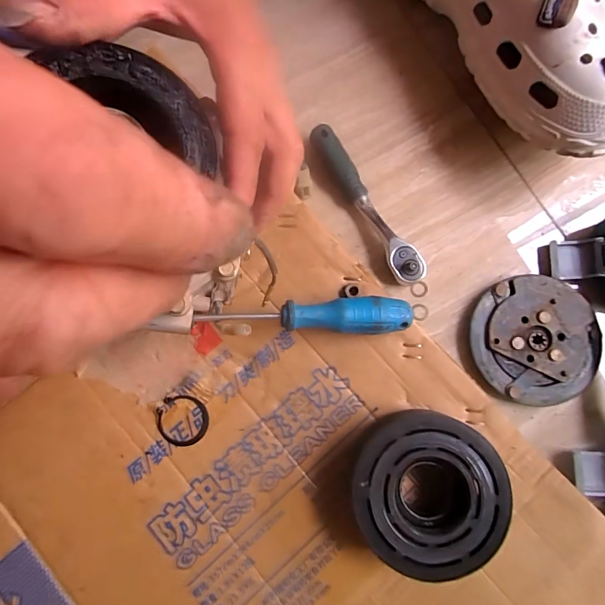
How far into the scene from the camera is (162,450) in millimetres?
298

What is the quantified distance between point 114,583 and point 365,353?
0.808 ft

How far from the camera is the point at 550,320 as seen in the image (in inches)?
11.98

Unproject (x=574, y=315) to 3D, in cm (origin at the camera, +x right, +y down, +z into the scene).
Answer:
(21.1, 1.0, 30.5)

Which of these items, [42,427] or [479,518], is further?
[42,427]

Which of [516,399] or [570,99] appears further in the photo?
[516,399]

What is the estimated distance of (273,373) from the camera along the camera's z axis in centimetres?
30.9

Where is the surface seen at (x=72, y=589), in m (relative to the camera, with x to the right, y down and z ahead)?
(-0.166, 0.207, 0.283)

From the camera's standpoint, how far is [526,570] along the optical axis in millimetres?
278

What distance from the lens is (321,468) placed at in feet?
0.965

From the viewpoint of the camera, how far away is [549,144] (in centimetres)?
27.9

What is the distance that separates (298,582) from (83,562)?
0.157 m

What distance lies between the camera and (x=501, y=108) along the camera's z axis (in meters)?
0.295

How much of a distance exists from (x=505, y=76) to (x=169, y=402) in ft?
1.145

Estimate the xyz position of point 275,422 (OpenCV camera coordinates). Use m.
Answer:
(-0.021, 0.093, 0.303)

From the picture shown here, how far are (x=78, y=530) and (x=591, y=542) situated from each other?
0.367 metres

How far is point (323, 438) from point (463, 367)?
120 mm

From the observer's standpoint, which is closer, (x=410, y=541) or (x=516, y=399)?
(x=410, y=541)

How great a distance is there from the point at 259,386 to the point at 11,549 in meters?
0.214

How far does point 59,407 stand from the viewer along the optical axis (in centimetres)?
29.8

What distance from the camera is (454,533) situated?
0.832 ft
